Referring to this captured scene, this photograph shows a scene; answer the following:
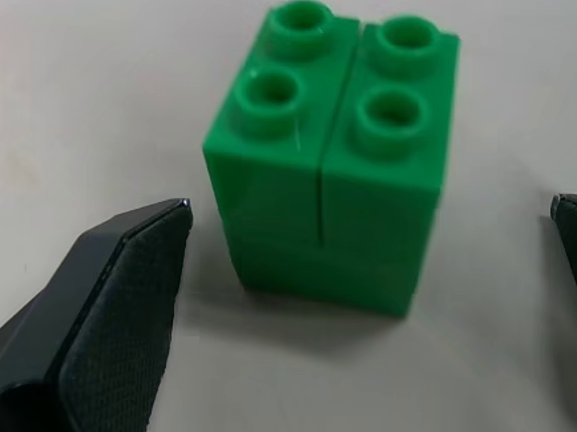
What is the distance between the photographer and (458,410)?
83 mm

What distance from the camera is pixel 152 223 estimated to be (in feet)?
0.270

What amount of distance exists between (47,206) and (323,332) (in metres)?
0.063

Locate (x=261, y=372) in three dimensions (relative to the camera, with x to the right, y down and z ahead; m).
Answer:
(-0.004, 0.026, 0.089)

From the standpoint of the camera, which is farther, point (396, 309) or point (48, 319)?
point (396, 309)

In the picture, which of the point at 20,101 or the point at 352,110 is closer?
the point at 352,110

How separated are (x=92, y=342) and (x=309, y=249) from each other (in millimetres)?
33

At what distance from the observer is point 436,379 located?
86 mm

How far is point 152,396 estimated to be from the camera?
0.078m

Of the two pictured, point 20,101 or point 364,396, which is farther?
point 20,101

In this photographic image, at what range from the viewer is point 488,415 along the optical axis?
0.269 feet

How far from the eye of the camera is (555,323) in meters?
0.089

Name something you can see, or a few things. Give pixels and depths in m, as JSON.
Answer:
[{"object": "green studded brick cube", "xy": [334, 154], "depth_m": 0.069}]

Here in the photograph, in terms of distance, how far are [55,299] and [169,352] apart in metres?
0.031

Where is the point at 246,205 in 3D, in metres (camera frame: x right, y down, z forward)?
(-0.006, -0.002, 0.078)

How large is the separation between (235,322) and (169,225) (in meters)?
0.021

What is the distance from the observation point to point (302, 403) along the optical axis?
0.086m

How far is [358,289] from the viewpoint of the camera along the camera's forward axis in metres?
0.086
